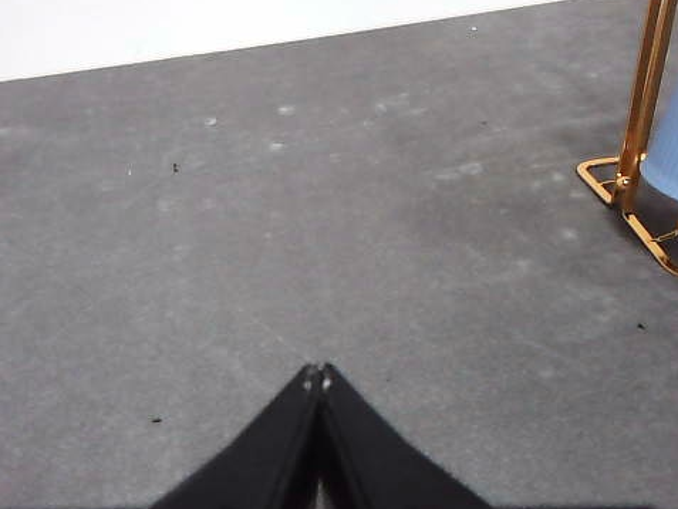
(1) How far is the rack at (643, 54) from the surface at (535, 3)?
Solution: About 17.9 in
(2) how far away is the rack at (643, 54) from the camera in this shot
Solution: About 13.1 in
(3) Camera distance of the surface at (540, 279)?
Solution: About 13.1 in
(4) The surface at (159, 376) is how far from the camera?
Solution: About 11.7 in
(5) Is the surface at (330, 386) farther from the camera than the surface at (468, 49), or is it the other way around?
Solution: The surface at (468, 49)
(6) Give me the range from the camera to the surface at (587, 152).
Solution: About 17.3 in
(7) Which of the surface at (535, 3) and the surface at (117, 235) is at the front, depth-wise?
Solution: The surface at (117, 235)
